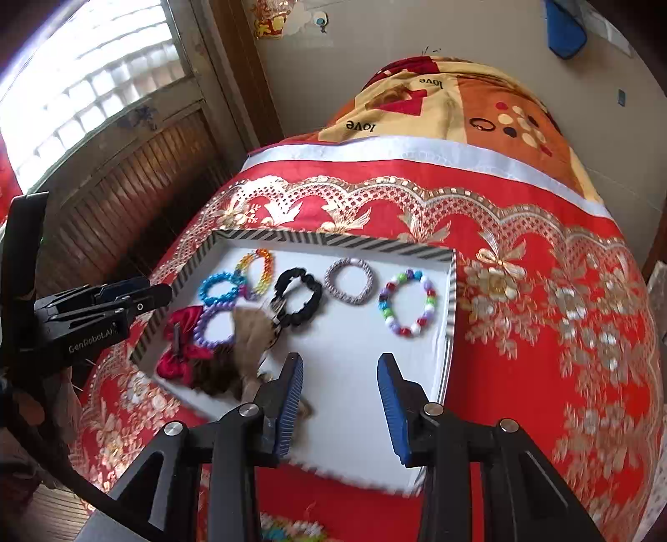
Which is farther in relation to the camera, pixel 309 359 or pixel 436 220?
pixel 436 220

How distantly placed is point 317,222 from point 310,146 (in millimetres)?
173

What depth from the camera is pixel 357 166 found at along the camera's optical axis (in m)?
0.366

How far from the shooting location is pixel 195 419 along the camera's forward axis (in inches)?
8.63

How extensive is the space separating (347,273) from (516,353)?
204mm

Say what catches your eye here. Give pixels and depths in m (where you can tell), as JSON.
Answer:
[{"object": "silver ring bracelet", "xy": [349, 279]}, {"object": "multicolour bead bracelet", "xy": [407, 302]}, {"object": "orange blanket", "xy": [459, 112], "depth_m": 0.346}, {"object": "purple bracelet", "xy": [215, 327]}, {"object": "blue bracelet", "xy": [218, 288]}, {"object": "red bow", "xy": [181, 344], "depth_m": 0.257}]

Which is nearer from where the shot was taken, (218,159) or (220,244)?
(220,244)

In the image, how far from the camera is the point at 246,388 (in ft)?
0.627

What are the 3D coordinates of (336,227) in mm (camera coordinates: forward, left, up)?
(349, -1, 96)

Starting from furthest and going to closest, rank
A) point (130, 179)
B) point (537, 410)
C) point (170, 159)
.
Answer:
point (170, 159) → point (130, 179) → point (537, 410)

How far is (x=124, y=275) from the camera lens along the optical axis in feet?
1.405

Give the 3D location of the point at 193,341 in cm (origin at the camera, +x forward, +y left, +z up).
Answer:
(26.8, 16.8, -5.4)

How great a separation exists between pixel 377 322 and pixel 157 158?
0.593m

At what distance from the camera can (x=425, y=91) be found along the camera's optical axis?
0.396 m

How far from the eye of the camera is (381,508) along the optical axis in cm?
15.0

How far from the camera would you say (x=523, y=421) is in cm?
16.3

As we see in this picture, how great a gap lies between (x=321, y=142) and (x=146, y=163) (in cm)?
39.6

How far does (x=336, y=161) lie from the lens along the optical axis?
15.12 inches
